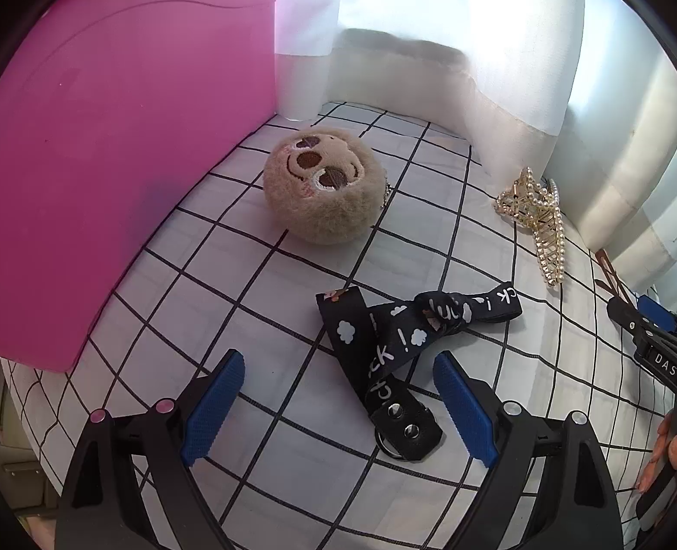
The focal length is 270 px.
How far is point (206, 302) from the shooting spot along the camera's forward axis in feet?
0.465

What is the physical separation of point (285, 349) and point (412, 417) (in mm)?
72

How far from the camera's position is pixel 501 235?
0.563 feet

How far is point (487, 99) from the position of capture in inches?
5.65

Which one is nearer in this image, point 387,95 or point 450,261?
point 450,261

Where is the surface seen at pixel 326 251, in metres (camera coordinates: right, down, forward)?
(-0.007, -0.014, 0.159)

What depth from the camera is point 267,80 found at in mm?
183

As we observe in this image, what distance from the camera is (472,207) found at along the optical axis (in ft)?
0.597

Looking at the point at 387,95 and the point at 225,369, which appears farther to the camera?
the point at 387,95

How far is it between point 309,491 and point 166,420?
0.085 metres

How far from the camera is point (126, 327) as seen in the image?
130 millimetres

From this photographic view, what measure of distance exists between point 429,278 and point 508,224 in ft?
0.306

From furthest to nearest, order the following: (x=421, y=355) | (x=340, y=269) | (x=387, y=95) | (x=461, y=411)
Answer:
1. (x=387, y=95)
2. (x=340, y=269)
3. (x=421, y=355)
4. (x=461, y=411)

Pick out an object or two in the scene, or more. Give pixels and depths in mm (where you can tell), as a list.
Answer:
- black printed strap (396, 346): 113 mm
- pink box (124, 143)
- gridded cloth (275, 295): 146 mm
- round plush face keychain (322, 187): 133 mm

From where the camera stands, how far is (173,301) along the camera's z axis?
140 millimetres

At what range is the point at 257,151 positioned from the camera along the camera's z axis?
19.9 cm

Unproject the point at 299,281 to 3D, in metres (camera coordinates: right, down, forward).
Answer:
(-0.022, 0.004, 0.150)

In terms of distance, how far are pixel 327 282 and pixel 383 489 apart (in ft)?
0.391
